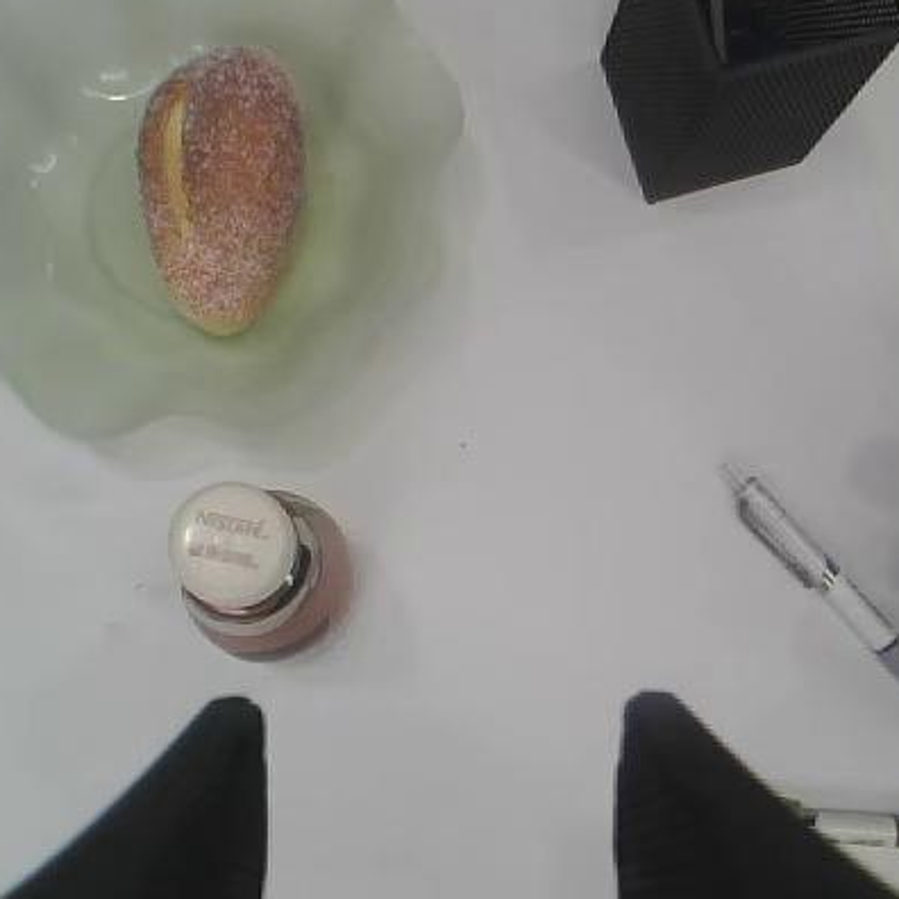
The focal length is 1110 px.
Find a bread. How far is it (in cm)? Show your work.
Pixel: (223, 155)
Edges: (221, 51), (221, 334)
Size in pixels = 334 - 51 = 283 px
Real size ≈ 10.8 cm
Depth = focal length * real size / size in pixels = 1110 * 10.8 / 283 = 42.4 cm
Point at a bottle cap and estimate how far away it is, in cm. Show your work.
Pixel: (232, 539)
Edges: (233, 484), (233, 611)
Size in pixels = 611 - 484 = 127 px
Real size ≈ 3.3 cm
Depth = focal length * real size / size in pixels = 1110 * 3.3 / 127 = 28.8 cm
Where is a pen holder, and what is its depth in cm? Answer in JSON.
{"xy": [707, 114], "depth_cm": 40.5}
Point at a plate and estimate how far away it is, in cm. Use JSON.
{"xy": [10, 114], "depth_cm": 45.7}
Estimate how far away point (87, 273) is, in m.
0.467
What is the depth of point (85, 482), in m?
0.457
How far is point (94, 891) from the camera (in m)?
0.081
